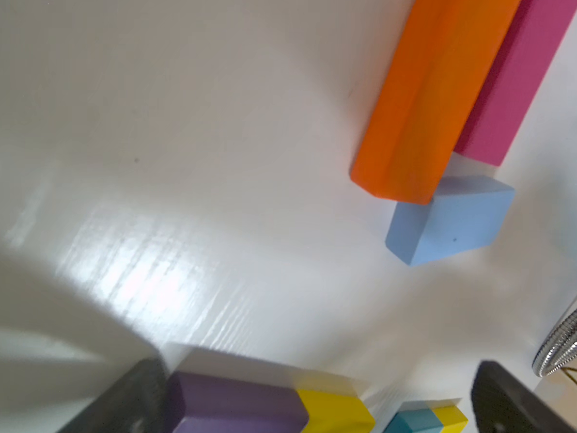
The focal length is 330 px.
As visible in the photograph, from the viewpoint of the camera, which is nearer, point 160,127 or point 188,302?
point 160,127

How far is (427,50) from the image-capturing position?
81 millimetres

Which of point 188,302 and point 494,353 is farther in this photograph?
point 494,353

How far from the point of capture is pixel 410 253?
0.122m

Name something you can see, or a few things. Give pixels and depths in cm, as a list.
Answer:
- orange bar (448, 55): 8.2 cm
- magenta block (519, 65): 9.8 cm

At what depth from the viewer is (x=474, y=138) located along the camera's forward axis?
10.5 centimetres

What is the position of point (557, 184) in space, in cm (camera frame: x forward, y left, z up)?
(19.4, -17.6, 2.0)

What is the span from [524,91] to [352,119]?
0.222 feet

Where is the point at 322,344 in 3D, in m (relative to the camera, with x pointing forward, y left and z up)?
(0.141, -0.015, -0.051)

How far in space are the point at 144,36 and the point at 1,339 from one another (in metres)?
0.068

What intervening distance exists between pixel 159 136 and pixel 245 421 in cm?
8.9

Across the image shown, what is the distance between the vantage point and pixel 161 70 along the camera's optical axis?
6.6 centimetres

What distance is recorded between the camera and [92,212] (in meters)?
0.073

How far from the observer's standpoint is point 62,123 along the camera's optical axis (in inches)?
2.50

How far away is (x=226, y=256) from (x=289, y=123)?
0.129 ft

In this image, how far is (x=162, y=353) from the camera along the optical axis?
10.1cm

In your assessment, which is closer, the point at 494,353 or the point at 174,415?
the point at 174,415

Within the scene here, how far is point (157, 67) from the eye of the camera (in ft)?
0.214
